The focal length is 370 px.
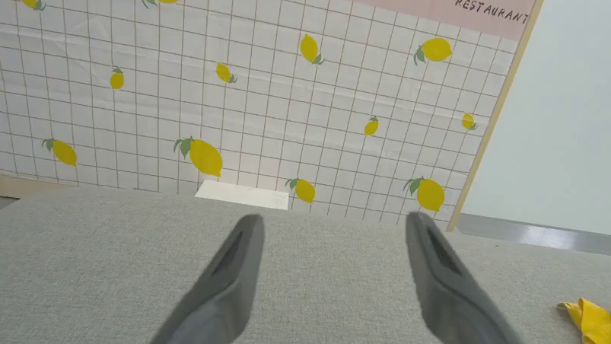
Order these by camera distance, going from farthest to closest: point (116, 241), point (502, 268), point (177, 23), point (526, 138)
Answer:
point (526, 138)
point (177, 23)
point (502, 268)
point (116, 241)

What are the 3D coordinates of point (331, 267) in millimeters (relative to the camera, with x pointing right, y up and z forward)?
(25, -91, 348)

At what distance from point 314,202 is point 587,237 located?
1.044 m

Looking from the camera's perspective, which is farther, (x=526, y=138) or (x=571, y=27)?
(x=526, y=138)

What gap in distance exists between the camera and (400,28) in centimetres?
83.6

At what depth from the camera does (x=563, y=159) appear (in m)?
1.134

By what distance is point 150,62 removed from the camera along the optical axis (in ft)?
2.797

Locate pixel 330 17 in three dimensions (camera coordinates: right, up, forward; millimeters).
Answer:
(55, 335, 825)

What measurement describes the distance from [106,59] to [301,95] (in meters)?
0.439

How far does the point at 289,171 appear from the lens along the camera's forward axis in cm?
96.2

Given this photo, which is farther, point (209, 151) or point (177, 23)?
point (209, 151)

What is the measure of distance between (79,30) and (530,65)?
1126mm

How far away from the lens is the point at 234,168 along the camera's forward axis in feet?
3.140

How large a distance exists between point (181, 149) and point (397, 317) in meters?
0.766

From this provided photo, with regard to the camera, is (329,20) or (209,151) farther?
(209,151)

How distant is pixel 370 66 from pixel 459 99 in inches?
9.16

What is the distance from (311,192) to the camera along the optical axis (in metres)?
0.986

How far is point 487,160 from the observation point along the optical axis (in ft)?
3.725

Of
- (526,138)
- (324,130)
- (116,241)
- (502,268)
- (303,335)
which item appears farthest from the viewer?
(526,138)

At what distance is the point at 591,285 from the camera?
0.400 metres

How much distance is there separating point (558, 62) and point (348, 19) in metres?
0.639

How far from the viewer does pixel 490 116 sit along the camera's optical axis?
911 millimetres

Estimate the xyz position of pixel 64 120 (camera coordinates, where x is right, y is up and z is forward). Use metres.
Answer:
(-0.572, 0.122, 0.902)
